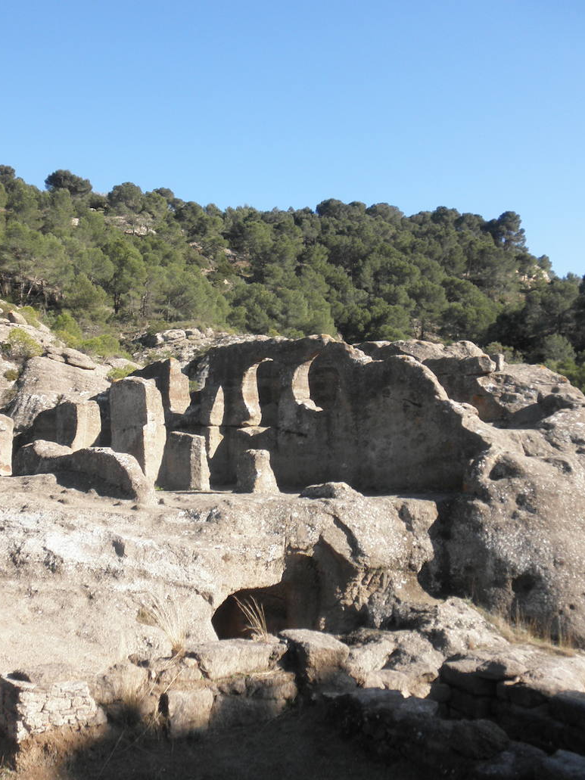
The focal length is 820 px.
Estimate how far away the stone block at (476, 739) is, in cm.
550.8
